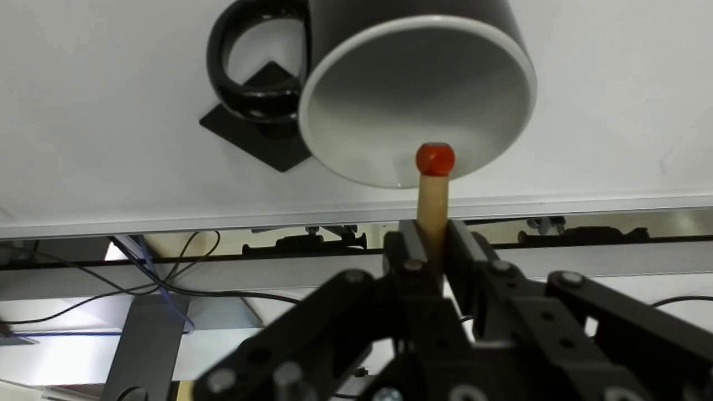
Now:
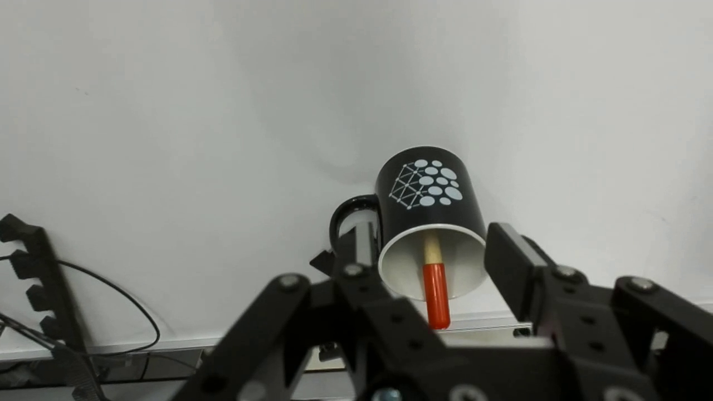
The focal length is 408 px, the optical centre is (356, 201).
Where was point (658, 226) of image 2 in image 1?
out of view
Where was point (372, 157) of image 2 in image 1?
out of view
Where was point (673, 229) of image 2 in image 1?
out of view
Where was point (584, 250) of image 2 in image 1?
[603, 124]
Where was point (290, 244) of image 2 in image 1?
[157, 87]
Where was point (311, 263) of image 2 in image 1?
[201, 122]
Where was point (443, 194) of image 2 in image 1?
out of view
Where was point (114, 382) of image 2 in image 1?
out of view
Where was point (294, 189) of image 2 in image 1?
out of view
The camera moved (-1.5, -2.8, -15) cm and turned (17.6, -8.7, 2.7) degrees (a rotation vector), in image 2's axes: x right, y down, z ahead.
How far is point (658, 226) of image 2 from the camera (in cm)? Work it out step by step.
In image 1: out of view, so can't triangulate
Depth ~ 38.9 cm
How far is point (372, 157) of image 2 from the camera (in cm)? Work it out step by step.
In image 1: out of view, so can't triangulate
Depth ~ 35.3 cm
